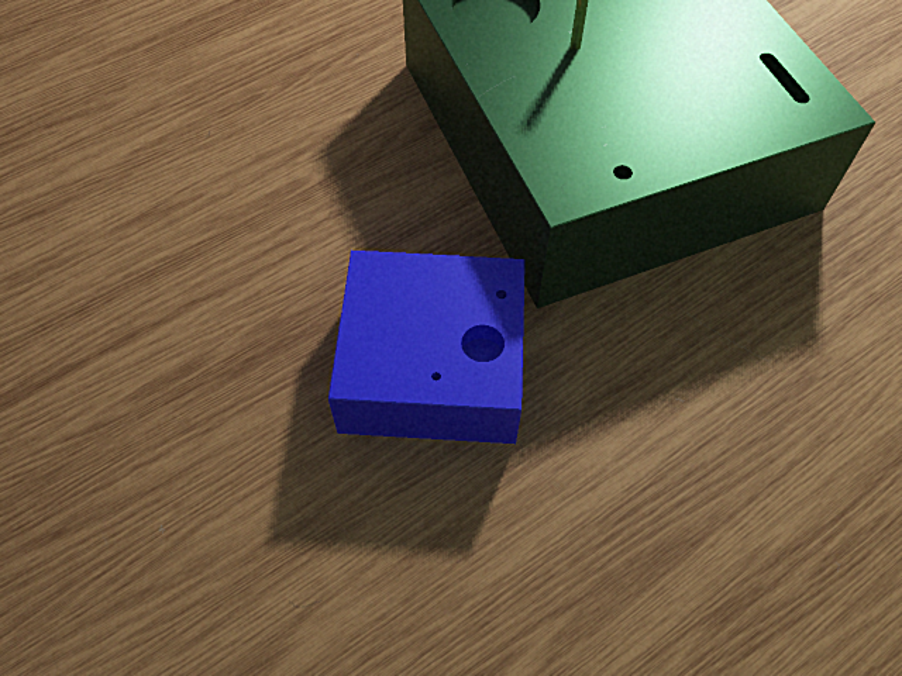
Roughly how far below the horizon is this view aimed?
approximately 59 deg

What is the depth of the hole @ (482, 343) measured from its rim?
approximately 12 mm

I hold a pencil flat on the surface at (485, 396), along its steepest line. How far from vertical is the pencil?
approximately 90 deg

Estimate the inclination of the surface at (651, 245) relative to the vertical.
approximately 0 deg

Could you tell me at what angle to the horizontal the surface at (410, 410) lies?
approximately 89 deg

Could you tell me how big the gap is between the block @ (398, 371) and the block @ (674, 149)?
approximately 6 mm

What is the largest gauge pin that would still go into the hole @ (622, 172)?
approximately 9 mm

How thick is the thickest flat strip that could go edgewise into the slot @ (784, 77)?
approximately 8 mm

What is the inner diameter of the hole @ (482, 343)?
approximately 19 mm

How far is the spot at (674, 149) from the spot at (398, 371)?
approximately 158 mm

